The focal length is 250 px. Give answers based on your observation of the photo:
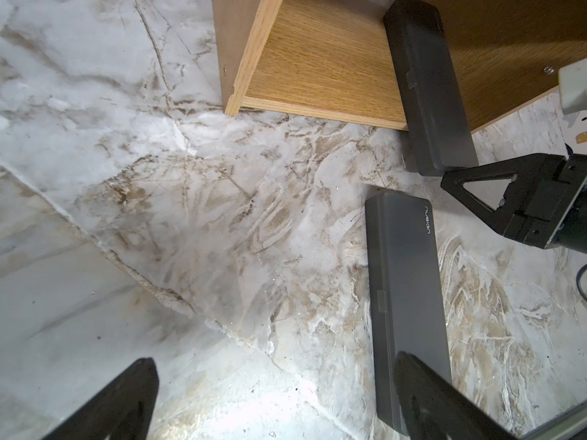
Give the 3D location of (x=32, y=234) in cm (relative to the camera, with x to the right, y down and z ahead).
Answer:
(-15.7, 0.8, 13.8)

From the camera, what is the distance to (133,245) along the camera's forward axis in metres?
0.161

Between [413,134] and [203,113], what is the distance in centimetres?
22.1

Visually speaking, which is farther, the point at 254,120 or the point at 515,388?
the point at 515,388

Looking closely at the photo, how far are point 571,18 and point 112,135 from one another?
1.352 ft

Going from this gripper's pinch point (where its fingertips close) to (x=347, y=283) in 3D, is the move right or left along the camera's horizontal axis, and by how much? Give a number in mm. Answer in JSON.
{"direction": "right", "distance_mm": 57}

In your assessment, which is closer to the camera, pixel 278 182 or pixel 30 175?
pixel 30 175

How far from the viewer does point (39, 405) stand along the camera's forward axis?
123 mm

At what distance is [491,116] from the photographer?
0.316m

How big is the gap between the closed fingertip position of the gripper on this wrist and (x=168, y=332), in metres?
0.104

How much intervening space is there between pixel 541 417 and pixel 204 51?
1.806 feet

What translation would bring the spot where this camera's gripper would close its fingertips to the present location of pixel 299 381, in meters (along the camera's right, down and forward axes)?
(0.011, 0.067, 0.100)

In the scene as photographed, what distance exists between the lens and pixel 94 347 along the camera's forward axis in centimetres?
14.0

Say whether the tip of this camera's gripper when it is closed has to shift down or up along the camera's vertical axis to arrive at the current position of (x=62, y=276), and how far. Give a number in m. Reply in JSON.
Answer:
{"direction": "up", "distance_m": 0.022}

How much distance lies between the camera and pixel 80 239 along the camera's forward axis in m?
0.148

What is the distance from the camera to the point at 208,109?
0.681ft

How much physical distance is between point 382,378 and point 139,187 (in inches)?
9.67

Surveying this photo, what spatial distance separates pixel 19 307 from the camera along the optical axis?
12.8cm

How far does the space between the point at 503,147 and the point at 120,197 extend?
54.0cm

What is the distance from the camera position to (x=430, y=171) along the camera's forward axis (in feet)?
0.888

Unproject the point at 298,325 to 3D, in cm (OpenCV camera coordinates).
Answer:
(0.3, 8.3, 20.3)

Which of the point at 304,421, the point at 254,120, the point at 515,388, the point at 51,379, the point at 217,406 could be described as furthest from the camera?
the point at 515,388

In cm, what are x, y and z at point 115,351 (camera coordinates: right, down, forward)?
(-11.1, 7.7, 14.4)

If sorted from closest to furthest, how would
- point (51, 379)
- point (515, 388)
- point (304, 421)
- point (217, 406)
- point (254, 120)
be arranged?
point (51, 379), point (217, 406), point (304, 421), point (254, 120), point (515, 388)

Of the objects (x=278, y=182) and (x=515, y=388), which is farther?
(x=515, y=388)

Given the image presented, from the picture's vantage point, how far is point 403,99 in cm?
29.4

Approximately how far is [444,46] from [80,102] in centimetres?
37.2
